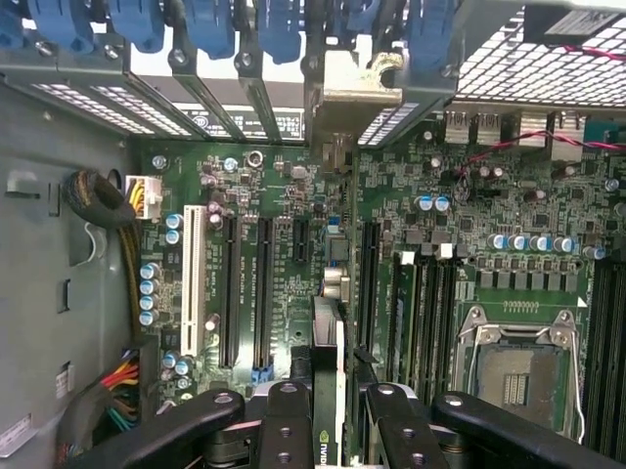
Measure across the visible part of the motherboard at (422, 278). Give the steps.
Physical size ~ 27.3 cm
Endpoints: (142, 253), (590, 294)
Size in pixels = sqrt((590 - 142)**2 + (294 - 253)**2) = 450 px
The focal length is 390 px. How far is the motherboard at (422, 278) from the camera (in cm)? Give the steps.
Depth = focal length * physical size / size in pixels = 390 * 27.3 / 450 = 23.7 cm
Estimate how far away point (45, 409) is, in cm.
16.1
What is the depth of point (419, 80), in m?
0.118
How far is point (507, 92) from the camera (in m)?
0.178
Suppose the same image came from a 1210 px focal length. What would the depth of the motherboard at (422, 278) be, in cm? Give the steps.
Depth = focal length * physical size / size in pixels = 1210 * 27.3 / 450 = 73.4 cm
